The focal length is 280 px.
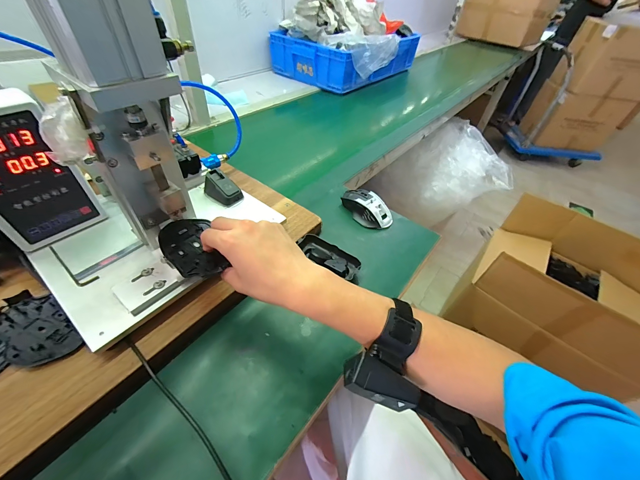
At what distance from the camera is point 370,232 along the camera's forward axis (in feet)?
1.769

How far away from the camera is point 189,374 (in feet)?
1.092

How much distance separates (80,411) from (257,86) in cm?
112.1

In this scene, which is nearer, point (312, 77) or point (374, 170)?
point (374, 170)

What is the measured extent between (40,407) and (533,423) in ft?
1.538

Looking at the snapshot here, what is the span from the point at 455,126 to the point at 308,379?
1.321m

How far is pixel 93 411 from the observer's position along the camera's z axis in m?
0.297

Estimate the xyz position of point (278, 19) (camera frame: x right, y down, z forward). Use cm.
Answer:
(-17.2, -91.9, 114.8)

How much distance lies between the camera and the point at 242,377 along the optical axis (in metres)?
0.344

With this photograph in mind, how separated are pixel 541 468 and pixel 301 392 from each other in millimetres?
232

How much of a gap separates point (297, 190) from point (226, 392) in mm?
445

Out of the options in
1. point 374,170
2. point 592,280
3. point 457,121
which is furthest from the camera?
point 457,121

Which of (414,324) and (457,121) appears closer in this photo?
(414,324)

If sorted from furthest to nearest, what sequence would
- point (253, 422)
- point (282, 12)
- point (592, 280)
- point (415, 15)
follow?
point (415, 15)
point (282, 12)
point (592, 280)
point (253, 422)

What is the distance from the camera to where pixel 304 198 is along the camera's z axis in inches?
24.27

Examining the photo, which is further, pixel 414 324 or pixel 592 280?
pixel 592 280

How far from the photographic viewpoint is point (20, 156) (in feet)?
1.109

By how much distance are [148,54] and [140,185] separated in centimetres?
14.5

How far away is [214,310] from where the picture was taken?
38.4 cm

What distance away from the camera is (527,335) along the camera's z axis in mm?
849

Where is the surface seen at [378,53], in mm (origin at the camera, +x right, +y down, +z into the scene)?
(212, -679, 1004)

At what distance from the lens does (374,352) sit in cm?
27.7

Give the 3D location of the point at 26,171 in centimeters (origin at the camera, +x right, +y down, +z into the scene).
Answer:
(-36.9, -8.6, 34.7)
